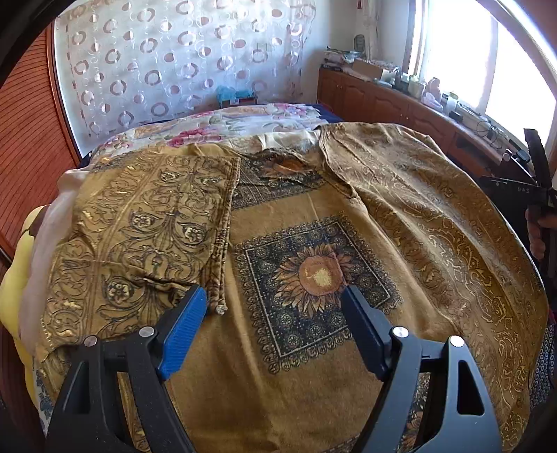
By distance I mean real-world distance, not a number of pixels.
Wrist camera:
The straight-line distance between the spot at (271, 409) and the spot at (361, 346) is 0.06 meters.
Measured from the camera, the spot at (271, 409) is 0.09 meters away.
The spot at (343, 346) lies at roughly 0.11 meters from the camera.
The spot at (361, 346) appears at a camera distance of 0.08 meters.
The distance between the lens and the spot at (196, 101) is 1.48 meters.
